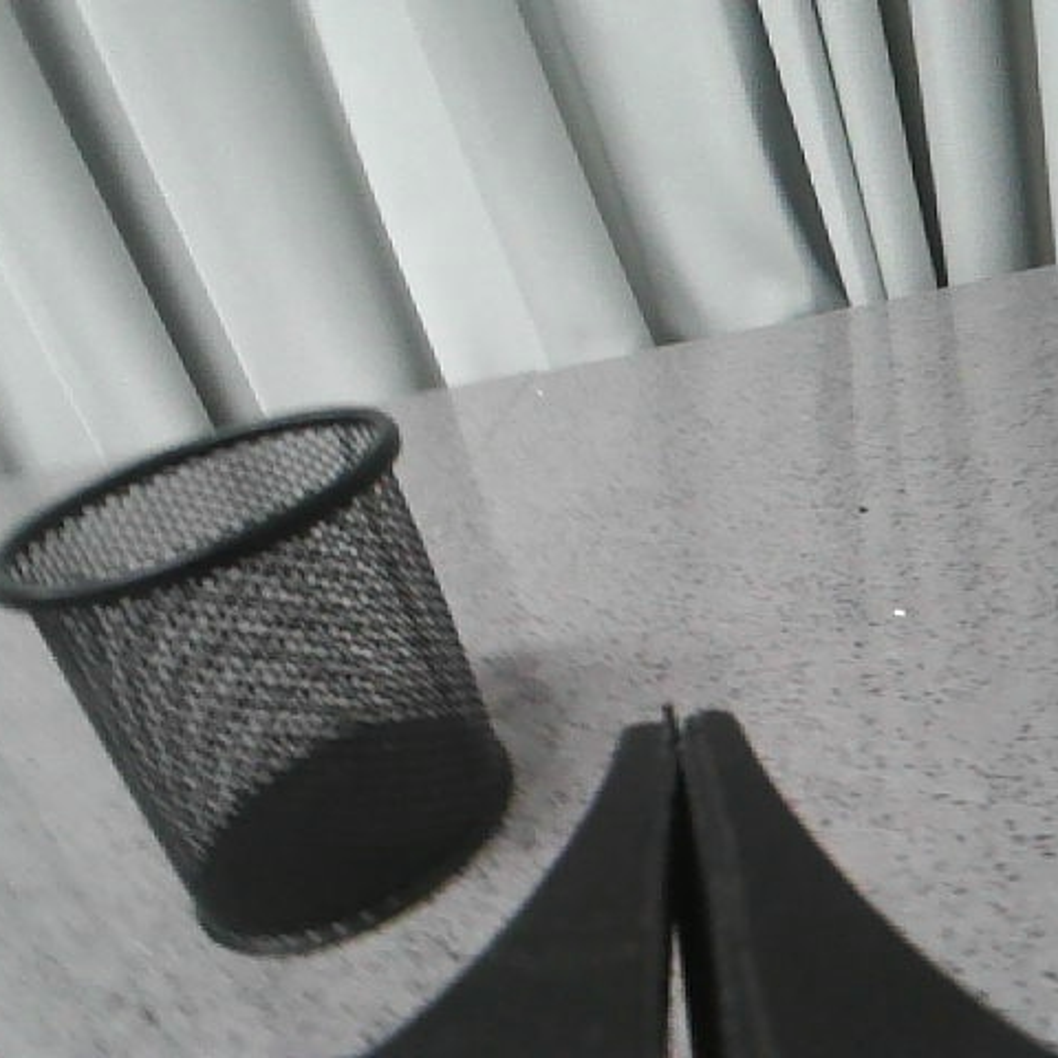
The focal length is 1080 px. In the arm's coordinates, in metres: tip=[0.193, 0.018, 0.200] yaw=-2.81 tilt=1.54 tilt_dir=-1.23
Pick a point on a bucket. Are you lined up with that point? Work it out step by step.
Bucket: at (247, 664)
Where the gripper would land, going straight down: below the image
Error right in the image ≈ -0.095 m
Error up in the image ≈ 0.096 m
Image right, in the arm's axes = (cos(yaw), sin(yaw)) = (cos(-2.81), sin(-2.81)) = (-0.946, -0.326)
Image up, in the arm's axes = (-sin(yaw), cos(yaw)) = (0.326, -0.946)
Move = error right · image right + error up · image up = -0.095 · (-0.946, -0.326) + 0.096 · (0.326, -0.946) = (0.121, -0.060) m
New position = tip + move = (0.193, 0.018) + (0.121, -0.060) = (0.314, -0.042) m
Distance to move = √(0.121² + (-0.060)²) = 0.135 m
Lined up (within 0.02 m)? 0.135 ≥ 0.02, so no
